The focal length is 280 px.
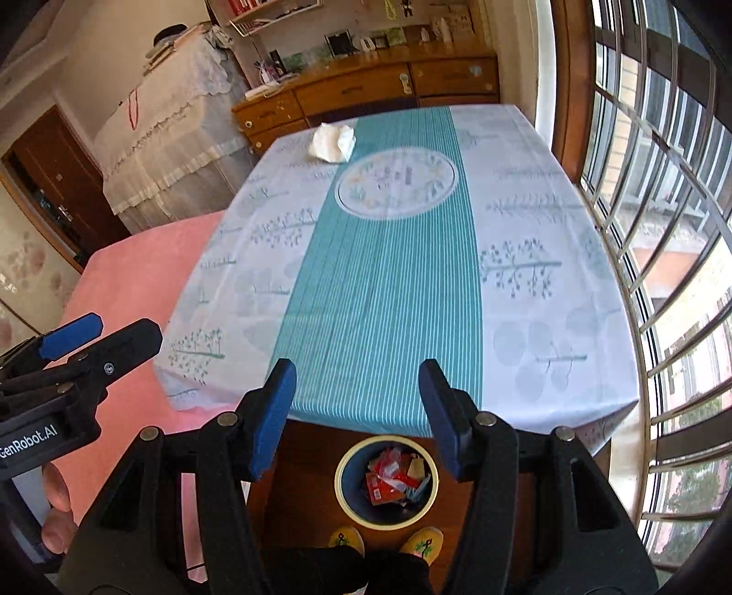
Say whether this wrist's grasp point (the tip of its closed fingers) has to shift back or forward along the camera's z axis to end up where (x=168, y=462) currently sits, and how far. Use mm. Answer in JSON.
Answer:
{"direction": "back", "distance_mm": 71}

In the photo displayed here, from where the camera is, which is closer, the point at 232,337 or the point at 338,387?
the point at 338,387

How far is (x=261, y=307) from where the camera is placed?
0.362m

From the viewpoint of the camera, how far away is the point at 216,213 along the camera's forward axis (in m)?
0.843

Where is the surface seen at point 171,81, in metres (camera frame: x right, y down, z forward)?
(-1.027, -1.141, 0.969)

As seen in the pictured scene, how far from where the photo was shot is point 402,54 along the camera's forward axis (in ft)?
2.831

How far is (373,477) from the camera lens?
0.663 meters

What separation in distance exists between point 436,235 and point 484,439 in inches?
12.06

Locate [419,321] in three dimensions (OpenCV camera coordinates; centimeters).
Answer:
(6.3, 3.4, 28.8)

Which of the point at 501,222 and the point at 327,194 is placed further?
the point at 327,194

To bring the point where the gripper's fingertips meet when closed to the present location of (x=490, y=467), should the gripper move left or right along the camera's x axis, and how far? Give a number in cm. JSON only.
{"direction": "right", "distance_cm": 3.2}

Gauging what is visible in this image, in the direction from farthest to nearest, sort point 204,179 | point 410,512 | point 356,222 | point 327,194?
point 204,179 > point 410,512 > point 327,194 > point 356,222

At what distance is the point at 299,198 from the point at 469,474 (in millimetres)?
490

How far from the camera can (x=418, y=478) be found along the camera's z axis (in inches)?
23.62

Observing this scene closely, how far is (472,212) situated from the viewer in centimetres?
35.1

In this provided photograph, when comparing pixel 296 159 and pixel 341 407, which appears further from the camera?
pixel 296 159

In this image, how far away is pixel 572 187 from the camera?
32.4 cm

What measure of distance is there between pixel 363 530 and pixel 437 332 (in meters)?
0.802

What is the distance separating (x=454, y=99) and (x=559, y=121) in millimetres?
437

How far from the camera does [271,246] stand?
16.86 inches

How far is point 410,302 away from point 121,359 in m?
0.269

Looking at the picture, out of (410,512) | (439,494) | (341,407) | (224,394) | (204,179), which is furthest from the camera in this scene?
(204,179)

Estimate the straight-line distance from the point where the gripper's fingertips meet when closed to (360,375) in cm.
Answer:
15.2

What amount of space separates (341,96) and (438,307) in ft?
3.526

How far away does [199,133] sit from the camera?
1.092 metres

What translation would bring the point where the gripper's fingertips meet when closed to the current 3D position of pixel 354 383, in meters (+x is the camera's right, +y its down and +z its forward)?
(-0.005, 0.058, 0.140)

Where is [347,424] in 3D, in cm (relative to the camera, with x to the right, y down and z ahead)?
(-1.1, 14.4, 27.2)
